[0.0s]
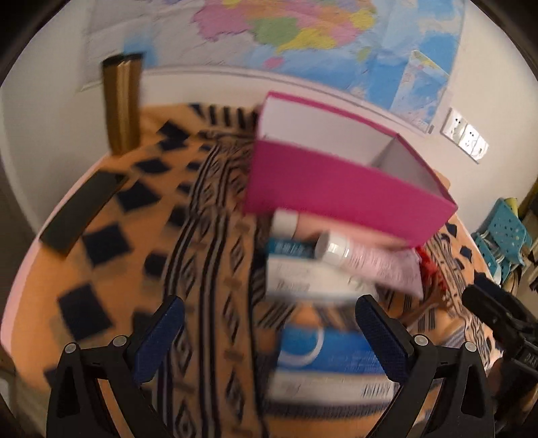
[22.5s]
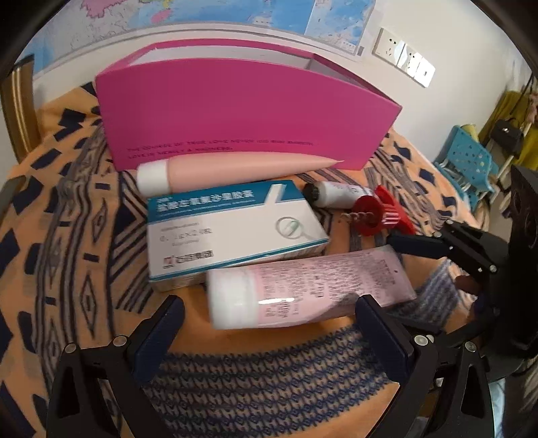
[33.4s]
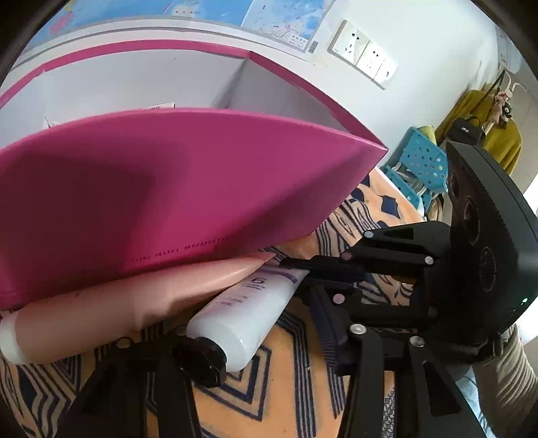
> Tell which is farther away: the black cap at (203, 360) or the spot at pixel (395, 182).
spot at pixel (395, 182)
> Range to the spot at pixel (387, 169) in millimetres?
747
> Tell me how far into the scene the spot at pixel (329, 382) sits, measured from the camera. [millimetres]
114
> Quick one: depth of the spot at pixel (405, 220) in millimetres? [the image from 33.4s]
308
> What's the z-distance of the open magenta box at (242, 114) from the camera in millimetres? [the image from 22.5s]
144
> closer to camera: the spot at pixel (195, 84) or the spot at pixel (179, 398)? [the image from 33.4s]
spot at pixel (179, 398)
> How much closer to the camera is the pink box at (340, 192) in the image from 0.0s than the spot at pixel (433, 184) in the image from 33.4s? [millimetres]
395
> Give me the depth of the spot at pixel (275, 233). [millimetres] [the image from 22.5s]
135
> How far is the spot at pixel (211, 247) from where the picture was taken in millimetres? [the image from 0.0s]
209
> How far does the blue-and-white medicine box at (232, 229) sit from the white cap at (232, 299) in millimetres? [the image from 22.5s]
50
